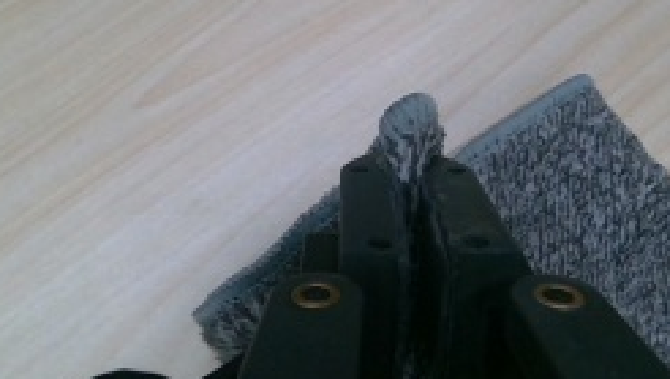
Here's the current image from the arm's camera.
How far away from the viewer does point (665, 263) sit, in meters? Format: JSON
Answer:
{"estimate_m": 0.165}
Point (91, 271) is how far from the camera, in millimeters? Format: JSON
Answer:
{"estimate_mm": 177}
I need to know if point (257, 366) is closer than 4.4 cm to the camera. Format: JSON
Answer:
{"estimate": false}
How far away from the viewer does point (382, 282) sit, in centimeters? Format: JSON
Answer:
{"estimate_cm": 8.0}
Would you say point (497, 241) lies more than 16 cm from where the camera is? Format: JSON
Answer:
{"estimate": false}
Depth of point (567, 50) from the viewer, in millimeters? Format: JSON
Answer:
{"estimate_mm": 194}
